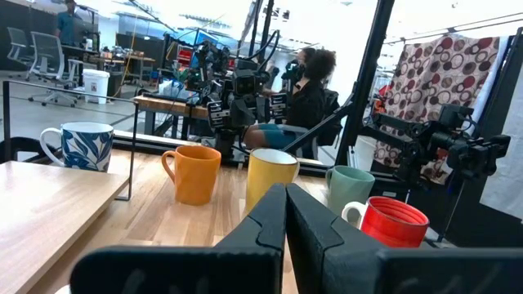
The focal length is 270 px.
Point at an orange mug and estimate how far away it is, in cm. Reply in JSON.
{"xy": [188, 171], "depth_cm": 48.7}
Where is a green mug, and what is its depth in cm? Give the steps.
Pixel: (349, 180)
Opposite edges: (329, 190), (370, 190)
Size in pixels = 370 - 329 = 41 px
Physical size ≈ 8.3 cm
Distance = focal length × physical size / size in pixels = 270 × 8.3 / 41 = 54.7 cm
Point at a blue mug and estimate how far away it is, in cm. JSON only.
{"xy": [86, 135], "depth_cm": 47.1}
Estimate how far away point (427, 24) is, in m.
2.63
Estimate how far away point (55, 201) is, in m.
0.36
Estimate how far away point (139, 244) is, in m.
0.38
